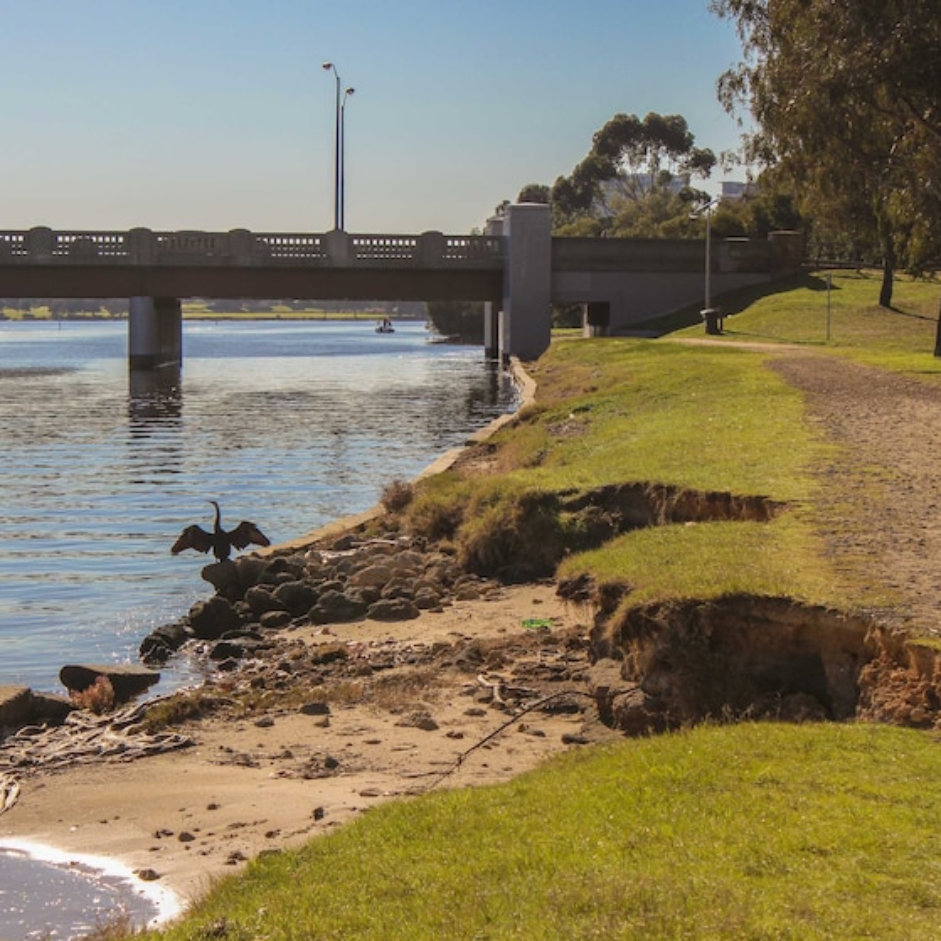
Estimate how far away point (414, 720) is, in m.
13.29
